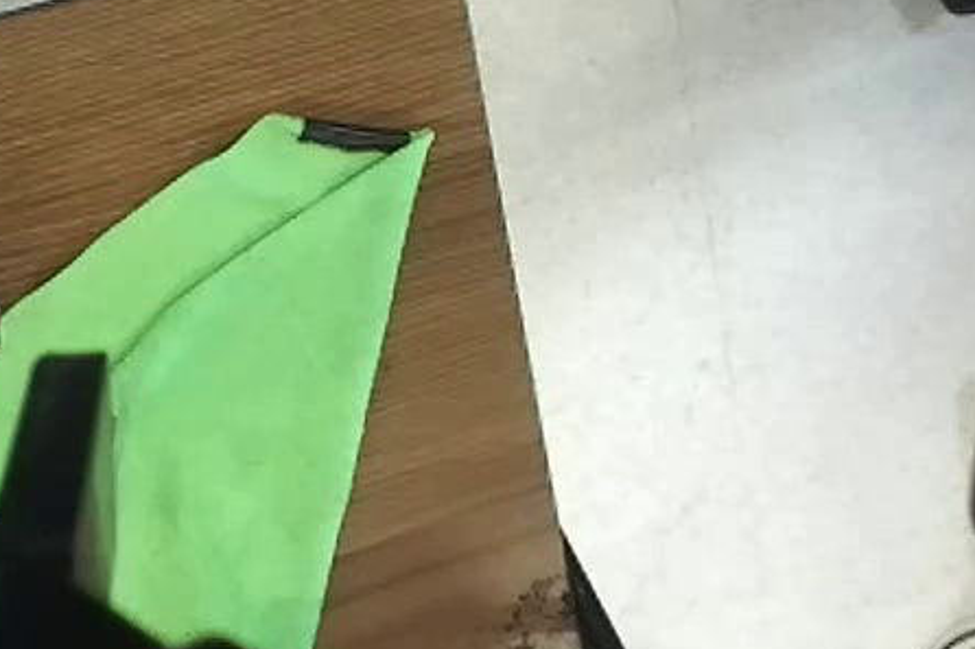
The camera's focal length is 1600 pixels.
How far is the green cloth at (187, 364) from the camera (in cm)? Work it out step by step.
Physical size ≈ 16.2 cm
Endpoints: (3, 321), (365, 406)
Apparent size = √((365 - 3)² + (406 - 321)²) = 372 px
Depth = focal length · physical size / apparent size = 1600 · 16.2 / 372 = 69.7 cm
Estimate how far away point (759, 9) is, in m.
1.45
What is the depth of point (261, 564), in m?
0.71
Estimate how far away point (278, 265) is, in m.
0.69
